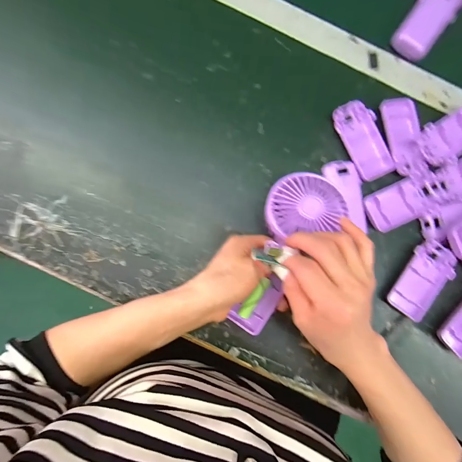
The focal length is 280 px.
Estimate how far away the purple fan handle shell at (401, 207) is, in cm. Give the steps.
Edges: (368, 218), (439, 184)
Physical span ≈ 9.7 cm
Apparent span = √((439 − 368)² + (218 − 184)²) = 79 px
Distance from the camera = focal length × physical span ÷ apparent span = 280 × 9.7 ÷ 79 = 34.4 cm
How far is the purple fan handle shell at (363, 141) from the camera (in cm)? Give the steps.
Edges: (345, 103), (381, 176)
Physical span ≈ 10.2 cm
Apparent span = √((381 − 345)² + (176 − 103)²) = 81 px
Distance from the camera = focal length × physical span ÷ apparent span = 280 × 10.2 ÷ 81 = 35.3 cm
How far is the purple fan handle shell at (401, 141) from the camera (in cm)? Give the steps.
Edges: (394, 98), (413, 175)
Physical span ≈ 10.1 cm
Apparent span = √((413 − 394)² + (175 − 98)²) = 79 px
Distance from the camera = focal length × physical span ÷ apparent span = 280 × 10.1 ÷ 79 = 35.8 cm
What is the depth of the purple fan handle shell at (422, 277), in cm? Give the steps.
Edges: (445, 247), (399, 311)
Physical span ≈ 9.5 cm
Apparent span = √((445 − 399)² + (311 − 247)²) = 79 px
Distance from the camera = focal length × physical span ÷ apparent span = 280 × 9.5 ÷ 79 = 33.7 cm
